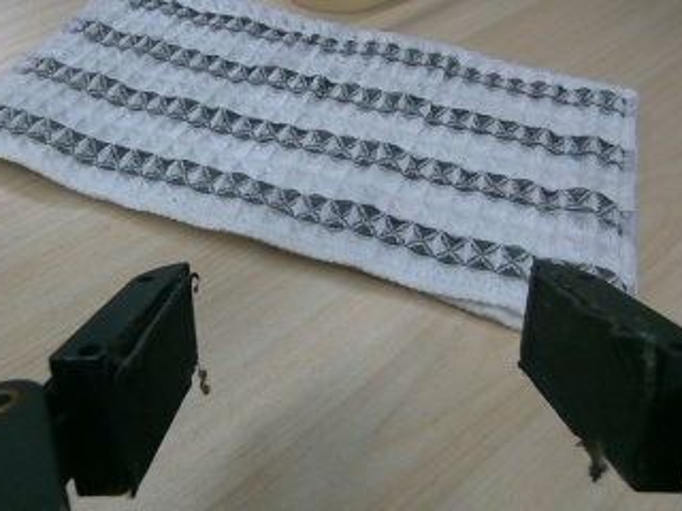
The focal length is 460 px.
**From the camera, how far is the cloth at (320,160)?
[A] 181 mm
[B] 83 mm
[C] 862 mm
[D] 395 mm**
[A]

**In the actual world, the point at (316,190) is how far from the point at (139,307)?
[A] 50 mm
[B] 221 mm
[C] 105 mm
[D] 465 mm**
[C]

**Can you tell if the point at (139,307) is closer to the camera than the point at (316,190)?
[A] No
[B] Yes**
[B]

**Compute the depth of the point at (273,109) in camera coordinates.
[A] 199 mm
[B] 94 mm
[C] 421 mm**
[A]

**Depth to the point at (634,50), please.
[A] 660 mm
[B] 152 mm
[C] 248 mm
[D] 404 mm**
[C]

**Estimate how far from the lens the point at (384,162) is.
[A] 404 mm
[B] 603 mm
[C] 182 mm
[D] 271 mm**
[C]

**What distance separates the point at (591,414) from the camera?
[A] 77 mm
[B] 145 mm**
[A]

